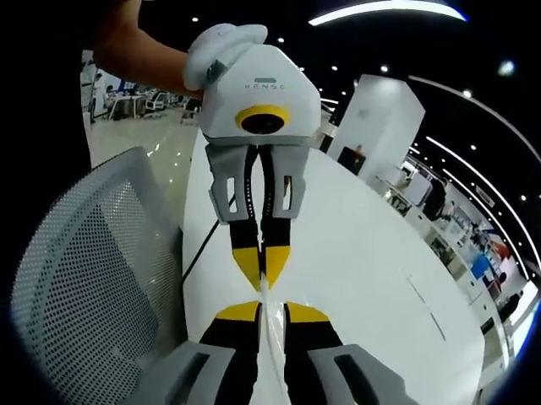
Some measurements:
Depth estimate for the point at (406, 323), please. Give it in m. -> 0.263 metres
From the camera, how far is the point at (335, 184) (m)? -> 0.872 metres
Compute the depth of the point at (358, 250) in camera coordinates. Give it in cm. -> 44.2 centimetres
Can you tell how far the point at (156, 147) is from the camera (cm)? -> 240.6 centimetres
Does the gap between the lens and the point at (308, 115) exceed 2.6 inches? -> Yep
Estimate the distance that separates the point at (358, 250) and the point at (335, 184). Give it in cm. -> 50.8 centimetres
